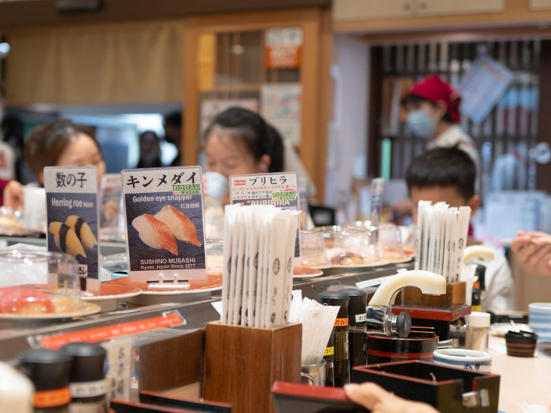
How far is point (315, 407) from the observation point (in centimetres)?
131

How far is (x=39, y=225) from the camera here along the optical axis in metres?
3.84

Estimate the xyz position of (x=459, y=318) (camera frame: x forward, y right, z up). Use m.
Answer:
(2.31, 0.41, -0.26)

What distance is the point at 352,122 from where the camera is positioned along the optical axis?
6.73 metres

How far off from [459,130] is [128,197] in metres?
4.38

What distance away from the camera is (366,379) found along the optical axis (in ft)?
4.88

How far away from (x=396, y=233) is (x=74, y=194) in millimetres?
1635

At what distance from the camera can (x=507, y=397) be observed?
198cm

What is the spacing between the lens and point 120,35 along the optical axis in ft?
23.2

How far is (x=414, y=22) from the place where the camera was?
6.19 m

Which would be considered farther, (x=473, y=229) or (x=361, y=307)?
(x=473, y=229)

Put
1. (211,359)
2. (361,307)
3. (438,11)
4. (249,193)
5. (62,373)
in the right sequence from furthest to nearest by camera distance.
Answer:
1. (438,11)
2. (249,193)
3. (361,307)
4. (211,359)
5. (62,373)

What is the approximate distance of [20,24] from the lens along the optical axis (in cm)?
716

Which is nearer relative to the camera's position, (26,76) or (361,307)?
(361,307)

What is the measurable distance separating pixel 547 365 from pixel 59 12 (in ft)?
17.7

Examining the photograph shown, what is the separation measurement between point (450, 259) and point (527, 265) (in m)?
0.84

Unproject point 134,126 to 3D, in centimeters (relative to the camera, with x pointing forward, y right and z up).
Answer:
(768, -112, 64)

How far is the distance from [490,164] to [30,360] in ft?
19.0

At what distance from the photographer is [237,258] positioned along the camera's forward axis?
5.03ft

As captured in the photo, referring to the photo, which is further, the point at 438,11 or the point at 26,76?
the point at 26,76

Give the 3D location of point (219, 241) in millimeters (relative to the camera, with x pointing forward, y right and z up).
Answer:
(2812, -165, -102)

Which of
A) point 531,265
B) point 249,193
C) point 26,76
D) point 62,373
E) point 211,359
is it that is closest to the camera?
point 62,373

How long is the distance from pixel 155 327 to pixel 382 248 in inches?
67.3
